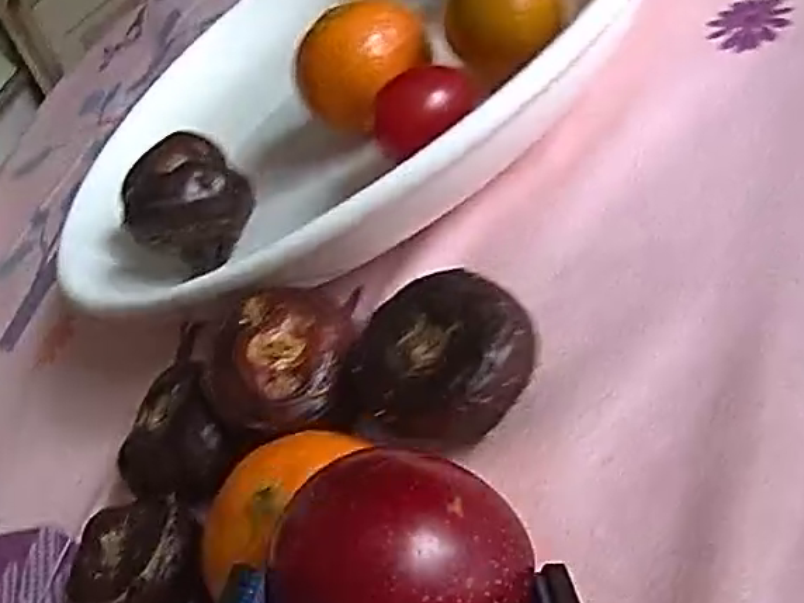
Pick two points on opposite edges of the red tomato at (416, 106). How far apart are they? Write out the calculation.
Real size ≈ 3.0 cm
Edges: (375, 136), (464, 71)
Apparent size = √((464 − 375)² + (136 − 71)²) = 110 px
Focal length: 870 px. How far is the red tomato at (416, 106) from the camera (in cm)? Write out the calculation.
Distance from the camera = focal length × real size ÷ apparent size = 870 × 3.0 ÷ 110 = 23.7 cm
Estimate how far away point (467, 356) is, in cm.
17.6
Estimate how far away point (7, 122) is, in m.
1.49
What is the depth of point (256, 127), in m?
0.35
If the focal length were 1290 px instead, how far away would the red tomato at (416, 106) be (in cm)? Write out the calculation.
Distance from the camera = focal length × real size ÷ apparent size = 1290 × 3.0 ÷ 110 = 35.2 cm
